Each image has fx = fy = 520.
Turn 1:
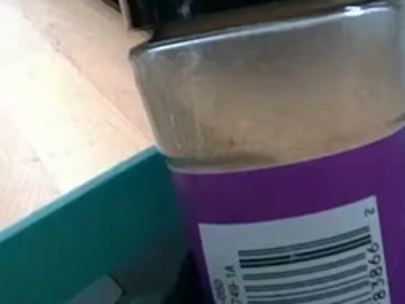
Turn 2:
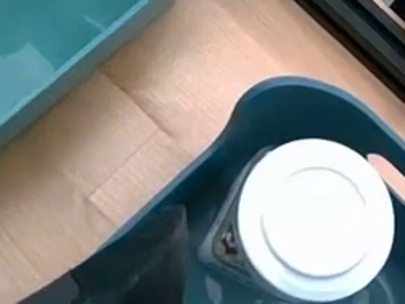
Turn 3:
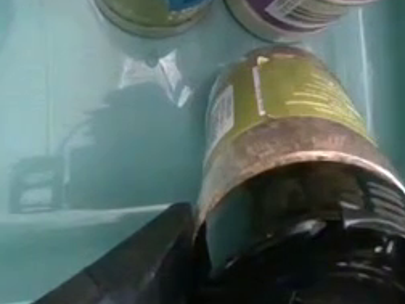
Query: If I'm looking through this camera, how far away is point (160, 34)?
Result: 18.6 cm.
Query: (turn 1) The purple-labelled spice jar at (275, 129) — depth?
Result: 6.9 cm.
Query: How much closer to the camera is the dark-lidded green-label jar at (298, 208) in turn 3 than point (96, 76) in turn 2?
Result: 18.3 cm.
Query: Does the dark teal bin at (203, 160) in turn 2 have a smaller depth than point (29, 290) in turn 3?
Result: No.
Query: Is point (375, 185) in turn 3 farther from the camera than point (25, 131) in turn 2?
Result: No.
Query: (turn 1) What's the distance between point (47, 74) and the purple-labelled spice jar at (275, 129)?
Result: 29.2 cm.
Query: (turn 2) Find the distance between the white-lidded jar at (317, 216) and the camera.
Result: 14.1 cm.
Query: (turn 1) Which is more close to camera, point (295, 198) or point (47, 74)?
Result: Point (295, 198).
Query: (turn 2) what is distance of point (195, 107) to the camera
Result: 26.1 cm.
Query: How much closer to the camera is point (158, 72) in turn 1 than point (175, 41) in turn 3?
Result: 11.9 cm.
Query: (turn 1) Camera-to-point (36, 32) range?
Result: 38.8 cm.
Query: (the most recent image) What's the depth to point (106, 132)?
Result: 19.2 cm.
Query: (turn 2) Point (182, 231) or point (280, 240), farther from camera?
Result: Point (280, 240).
